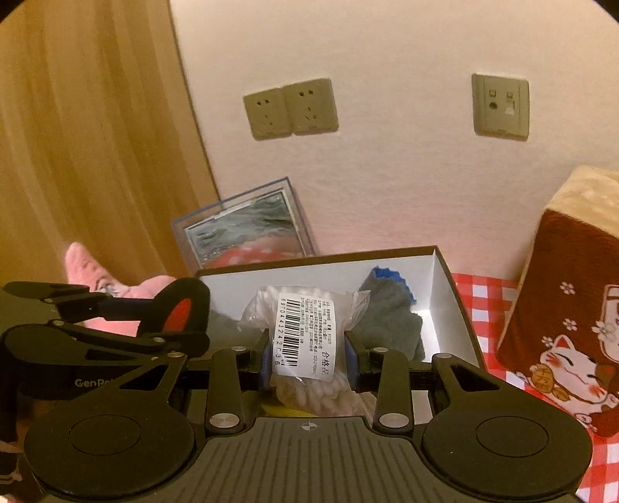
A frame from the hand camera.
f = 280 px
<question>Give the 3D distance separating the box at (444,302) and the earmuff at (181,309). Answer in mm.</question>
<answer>~290 mm</answer>
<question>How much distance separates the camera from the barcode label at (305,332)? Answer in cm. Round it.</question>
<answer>Maybe 12 cm.</answer>
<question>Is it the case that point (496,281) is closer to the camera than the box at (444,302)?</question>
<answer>No</answer>
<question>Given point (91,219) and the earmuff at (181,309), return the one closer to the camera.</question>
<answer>The nearer one is the earmuff at (181,309).</answer>
